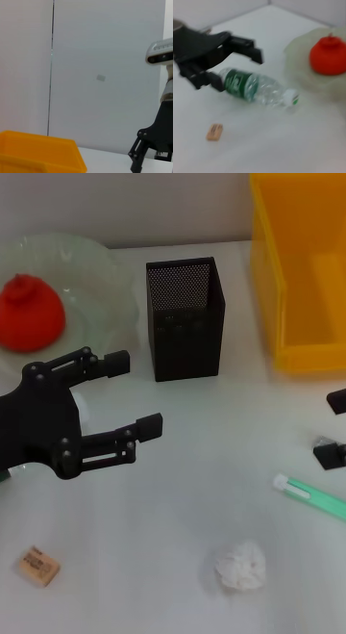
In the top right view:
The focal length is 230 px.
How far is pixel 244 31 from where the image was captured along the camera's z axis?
30.57 inches

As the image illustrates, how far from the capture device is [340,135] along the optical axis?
376 mm

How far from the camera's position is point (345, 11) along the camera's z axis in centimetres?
59.5

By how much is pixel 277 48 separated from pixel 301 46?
111mm

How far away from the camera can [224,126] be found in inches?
17.41

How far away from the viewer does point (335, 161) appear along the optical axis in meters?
0.343

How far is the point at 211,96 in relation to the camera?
52.4cm

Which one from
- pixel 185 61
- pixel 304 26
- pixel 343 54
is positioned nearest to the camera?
pixel 185 61

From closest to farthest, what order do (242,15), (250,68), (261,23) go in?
(250,68)
(261,23)
(242,15)

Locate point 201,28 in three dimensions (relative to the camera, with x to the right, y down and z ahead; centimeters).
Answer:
(-21.4, -21.6, 85.9)

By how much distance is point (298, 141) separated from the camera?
382mm

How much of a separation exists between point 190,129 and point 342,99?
297 mm

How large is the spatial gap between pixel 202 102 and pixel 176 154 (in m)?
0.135

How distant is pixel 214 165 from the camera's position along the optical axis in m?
0.377

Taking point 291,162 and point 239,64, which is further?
point 239,64

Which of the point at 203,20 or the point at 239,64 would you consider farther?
the point at 203,20

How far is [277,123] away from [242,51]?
0.507ft

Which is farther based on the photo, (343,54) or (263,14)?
(263,14)

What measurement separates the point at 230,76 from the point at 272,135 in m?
0.150

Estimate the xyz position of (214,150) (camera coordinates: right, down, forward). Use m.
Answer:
(-0.078, 0.111, 0.400)

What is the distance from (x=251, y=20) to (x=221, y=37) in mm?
532

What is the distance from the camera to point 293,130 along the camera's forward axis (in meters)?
0.401

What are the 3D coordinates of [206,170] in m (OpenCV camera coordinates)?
(-0.085, 0.136, 0.372)
